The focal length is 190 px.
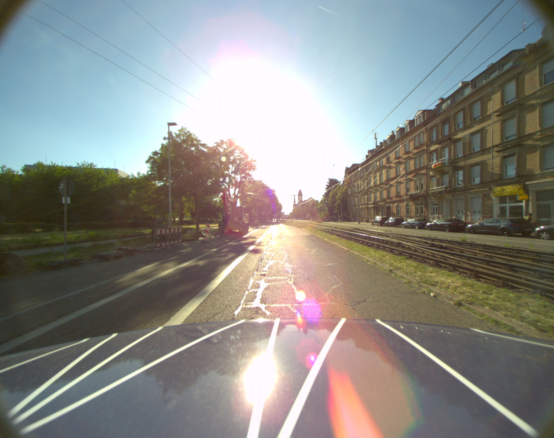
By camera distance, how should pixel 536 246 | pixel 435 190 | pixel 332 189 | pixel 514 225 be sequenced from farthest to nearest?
pixel 332 189, pixel 435 190, pixel 514 225, pixel 536 246

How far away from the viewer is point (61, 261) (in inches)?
288

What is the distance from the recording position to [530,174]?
677 inches

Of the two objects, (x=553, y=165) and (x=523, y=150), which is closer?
(x=553, y=165)

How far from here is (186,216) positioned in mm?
33776

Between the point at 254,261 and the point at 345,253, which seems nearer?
the point at 254,261

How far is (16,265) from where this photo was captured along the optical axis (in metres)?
5.61

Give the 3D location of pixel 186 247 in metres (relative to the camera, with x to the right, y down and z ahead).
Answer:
(-5.65, 1.62, 12.05)

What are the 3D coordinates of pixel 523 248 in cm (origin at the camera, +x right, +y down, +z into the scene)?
(1092, 121, 864)

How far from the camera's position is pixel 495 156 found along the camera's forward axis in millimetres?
20021

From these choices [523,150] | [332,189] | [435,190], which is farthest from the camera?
[332,189]

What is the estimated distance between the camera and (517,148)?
18.1 meters

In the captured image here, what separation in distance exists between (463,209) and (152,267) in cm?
3231

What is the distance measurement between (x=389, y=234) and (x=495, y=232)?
29.4 ft

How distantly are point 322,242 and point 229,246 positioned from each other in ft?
20.0

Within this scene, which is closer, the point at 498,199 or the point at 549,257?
the point at 549,257

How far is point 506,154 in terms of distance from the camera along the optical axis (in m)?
19.0

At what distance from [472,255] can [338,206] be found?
214 ft

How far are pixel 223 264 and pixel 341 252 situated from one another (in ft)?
17.0

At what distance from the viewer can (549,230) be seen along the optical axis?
12633 millimetres

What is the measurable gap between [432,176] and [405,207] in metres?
7.44

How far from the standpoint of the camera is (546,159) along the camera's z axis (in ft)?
53.5

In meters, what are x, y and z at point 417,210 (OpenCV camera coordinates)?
(23.02, -1.70, 32.20)
